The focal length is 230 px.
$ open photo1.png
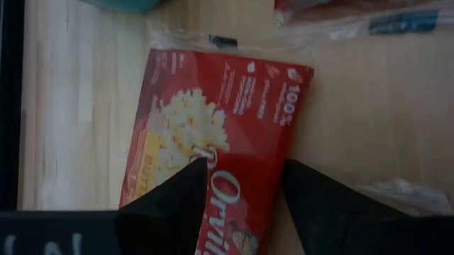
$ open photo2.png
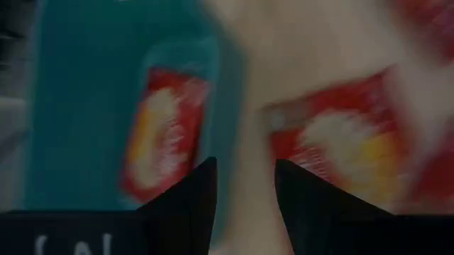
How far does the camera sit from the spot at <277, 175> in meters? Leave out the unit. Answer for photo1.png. 0.095
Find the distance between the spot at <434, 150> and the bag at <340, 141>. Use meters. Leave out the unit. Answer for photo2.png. 0.058
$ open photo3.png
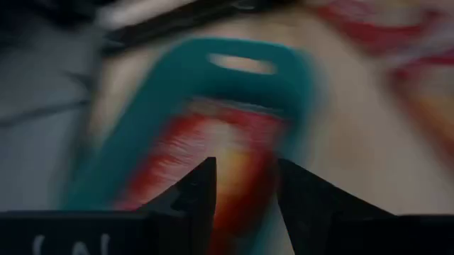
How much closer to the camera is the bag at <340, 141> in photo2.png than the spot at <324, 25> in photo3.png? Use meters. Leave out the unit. 0.153
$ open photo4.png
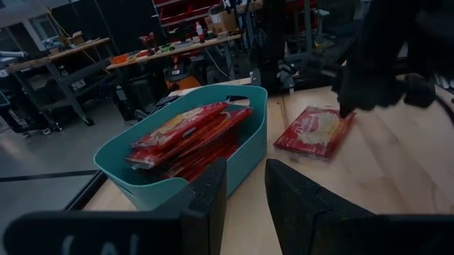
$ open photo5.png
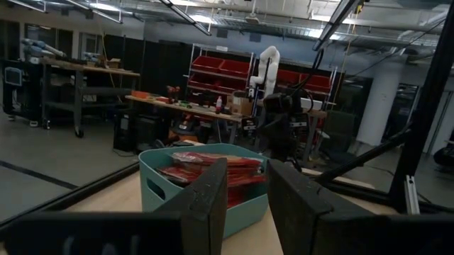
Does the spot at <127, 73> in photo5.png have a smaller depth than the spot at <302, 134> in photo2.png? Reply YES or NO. NO.
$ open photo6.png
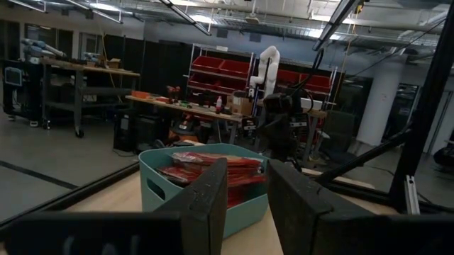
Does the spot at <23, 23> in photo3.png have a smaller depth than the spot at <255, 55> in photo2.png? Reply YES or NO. NO.
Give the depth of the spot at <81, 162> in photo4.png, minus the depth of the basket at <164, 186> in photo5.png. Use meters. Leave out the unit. 2.020
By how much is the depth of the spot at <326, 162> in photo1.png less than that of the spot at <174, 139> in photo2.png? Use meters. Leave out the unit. 0.139
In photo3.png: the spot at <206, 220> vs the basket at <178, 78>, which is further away basket at <178, 78>
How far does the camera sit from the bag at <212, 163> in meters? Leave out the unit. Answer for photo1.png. 0.106
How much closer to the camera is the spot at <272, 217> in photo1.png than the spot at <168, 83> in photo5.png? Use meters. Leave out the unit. 4.238
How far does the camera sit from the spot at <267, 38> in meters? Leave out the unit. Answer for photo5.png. 4.759
